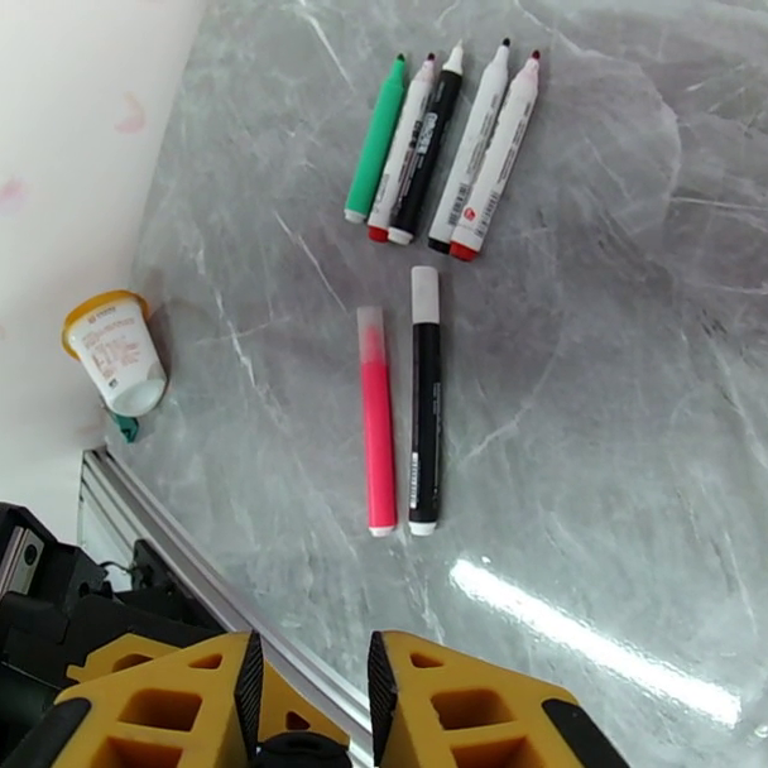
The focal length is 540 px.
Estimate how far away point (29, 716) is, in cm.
9.6
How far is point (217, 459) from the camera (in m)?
0.45
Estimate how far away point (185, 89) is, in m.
0.55
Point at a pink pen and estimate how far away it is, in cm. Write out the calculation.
Location: (377, 422)
Opposite edges: (371, 307), (383, 536)
Apparent span = √((383 - 371)² + (536 - 307)²) = 229 px
Actual span ≈ 13.3 cm
Distance = focal length × actual span / apparent span = 540 × 13.3 / 229 = 31.4 cm
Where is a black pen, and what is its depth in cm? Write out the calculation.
Location: (425, 398)
Opposite edges: (425, 535), (427, 267)
Apparent span = √((427 - 425)² + (535 - 267)²) = 268 px
Actual span ≈ 14.4 cm
Distance = focal length × actual span / apparent span = 540 × 14.4 / 268 = 29.0 cm
